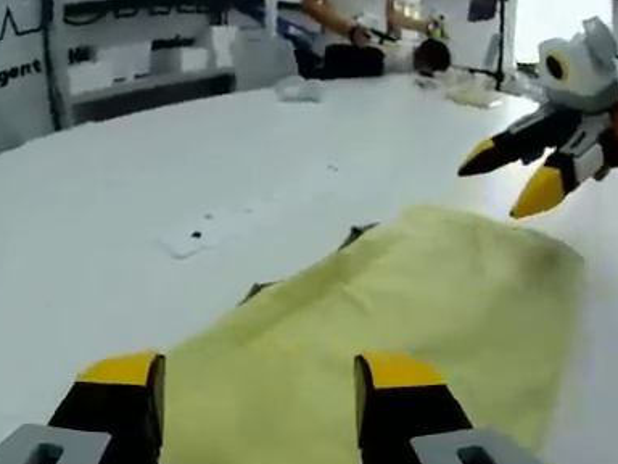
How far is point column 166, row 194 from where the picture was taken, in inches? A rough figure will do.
15 inches

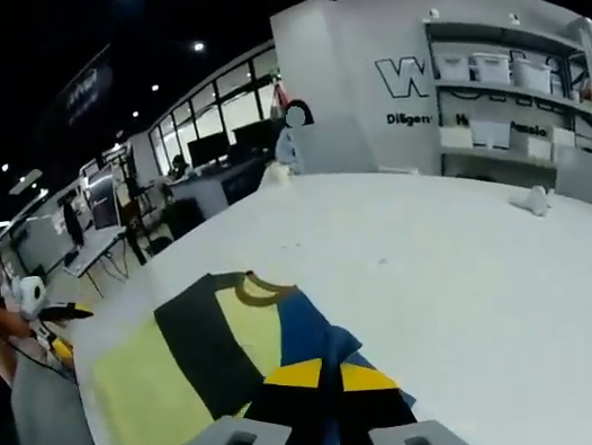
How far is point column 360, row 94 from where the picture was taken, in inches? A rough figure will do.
89 inches

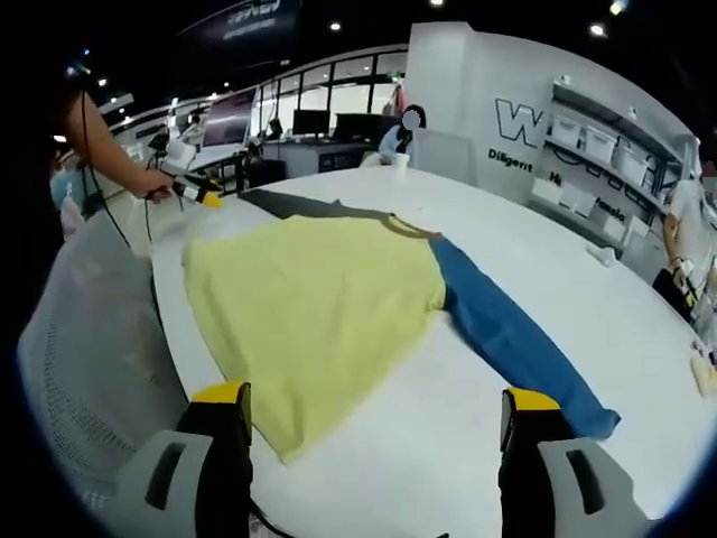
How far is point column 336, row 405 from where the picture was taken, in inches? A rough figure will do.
7 inches

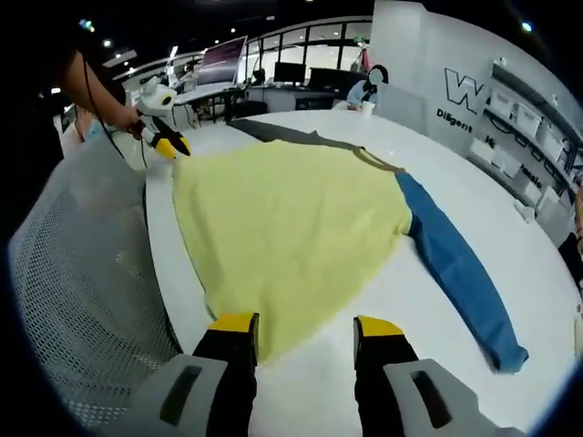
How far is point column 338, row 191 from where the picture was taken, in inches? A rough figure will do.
11 inches

